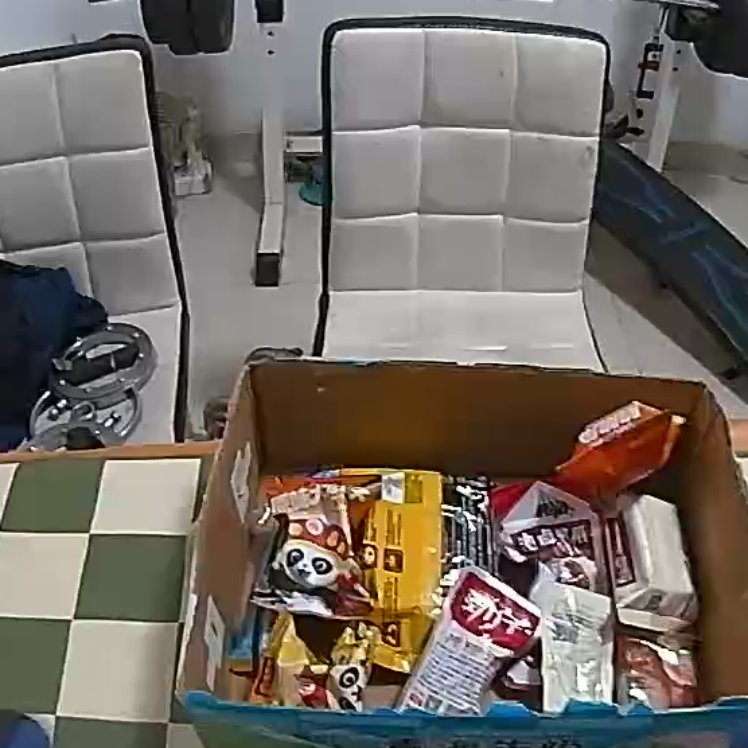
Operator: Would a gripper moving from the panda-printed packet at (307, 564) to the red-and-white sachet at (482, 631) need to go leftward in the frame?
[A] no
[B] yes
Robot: [A]
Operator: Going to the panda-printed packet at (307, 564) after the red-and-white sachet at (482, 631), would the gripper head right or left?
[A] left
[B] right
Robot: [A]
